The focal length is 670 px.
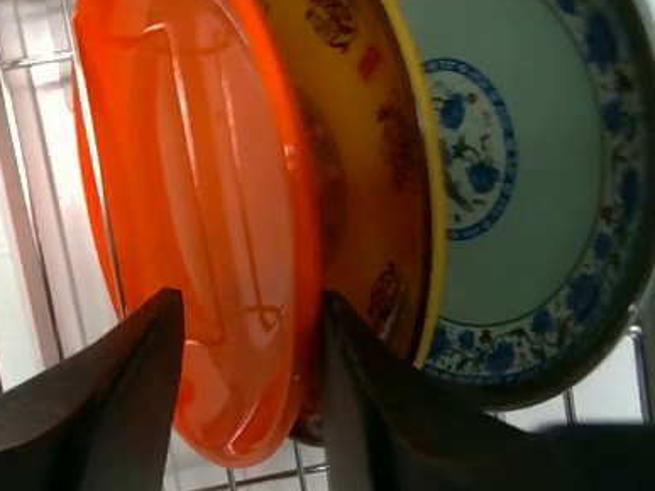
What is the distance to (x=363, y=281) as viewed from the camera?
0.171m

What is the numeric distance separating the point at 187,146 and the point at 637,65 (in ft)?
0.356

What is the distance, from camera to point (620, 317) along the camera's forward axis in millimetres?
150

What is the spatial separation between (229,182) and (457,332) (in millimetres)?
90

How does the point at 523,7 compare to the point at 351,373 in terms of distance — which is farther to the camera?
the point at 523,7

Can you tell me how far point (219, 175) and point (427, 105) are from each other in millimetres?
63

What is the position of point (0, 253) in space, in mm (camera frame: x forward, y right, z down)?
(267, -136, 3)

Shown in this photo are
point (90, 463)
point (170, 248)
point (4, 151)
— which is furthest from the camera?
point (4, 151)

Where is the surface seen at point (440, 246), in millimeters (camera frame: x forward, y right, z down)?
(129, 21, 0)

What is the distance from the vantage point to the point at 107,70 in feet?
0.633

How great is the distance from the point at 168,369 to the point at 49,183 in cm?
16.8

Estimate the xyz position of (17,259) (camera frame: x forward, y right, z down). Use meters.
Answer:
(0.268, -0.130, 0.006)

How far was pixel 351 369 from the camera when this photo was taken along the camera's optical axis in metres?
0.099

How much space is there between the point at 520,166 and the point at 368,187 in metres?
0.045

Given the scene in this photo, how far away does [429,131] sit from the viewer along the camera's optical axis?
12.4cm

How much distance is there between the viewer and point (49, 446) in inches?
2.49

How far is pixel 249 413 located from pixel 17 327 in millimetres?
154

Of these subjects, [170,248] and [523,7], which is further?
[170,248]

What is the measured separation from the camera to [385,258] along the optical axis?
0.534 feet

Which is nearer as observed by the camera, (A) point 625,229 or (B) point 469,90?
(A) point 625,229

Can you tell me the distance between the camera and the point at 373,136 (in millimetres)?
156

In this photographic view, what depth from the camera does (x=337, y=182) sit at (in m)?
0.171

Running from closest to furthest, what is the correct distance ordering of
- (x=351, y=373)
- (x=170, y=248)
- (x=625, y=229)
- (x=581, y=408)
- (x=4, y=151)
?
(x=351, y=373)
(x=625, y=229)
(x=170, y=248)
(x=4, y=151)
(x=581, y=408)
